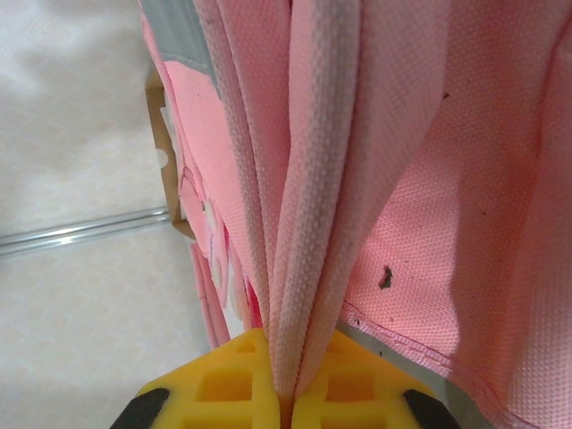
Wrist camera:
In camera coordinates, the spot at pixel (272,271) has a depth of 0.070m.
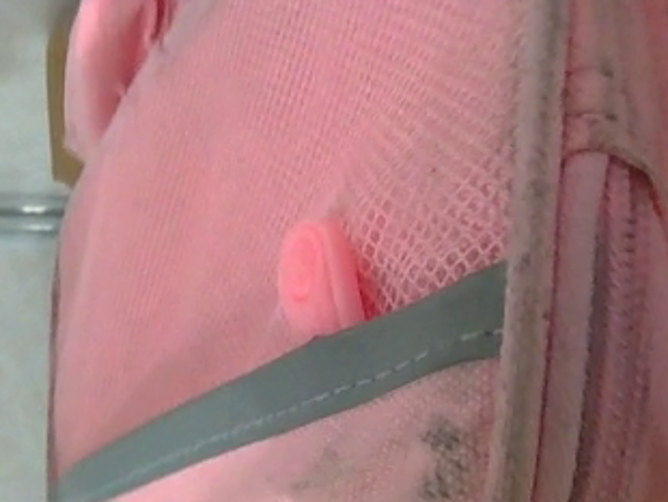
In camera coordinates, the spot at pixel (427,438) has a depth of 0.087m.
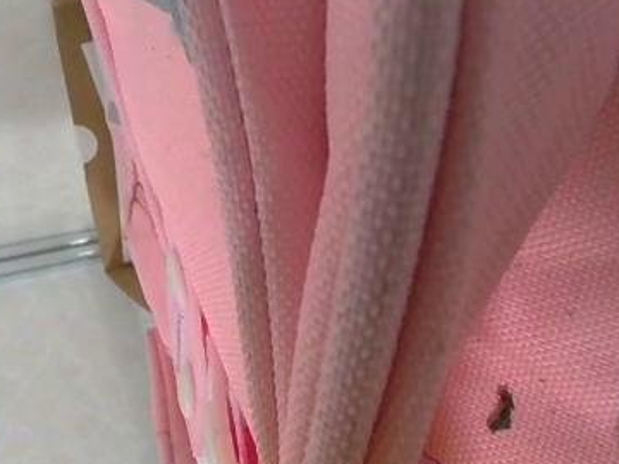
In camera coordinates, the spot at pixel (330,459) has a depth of 0.061m.
